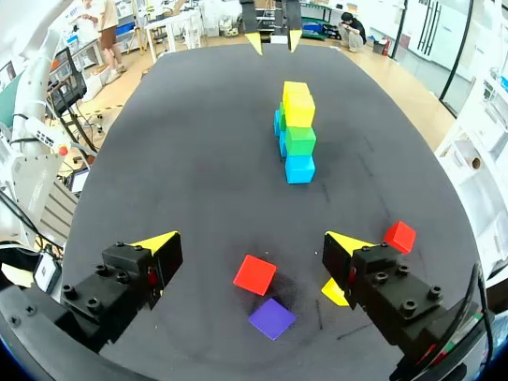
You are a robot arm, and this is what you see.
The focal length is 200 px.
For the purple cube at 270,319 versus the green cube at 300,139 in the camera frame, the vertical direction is down.
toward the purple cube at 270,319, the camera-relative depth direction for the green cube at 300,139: closer
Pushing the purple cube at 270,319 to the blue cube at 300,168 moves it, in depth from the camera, farther
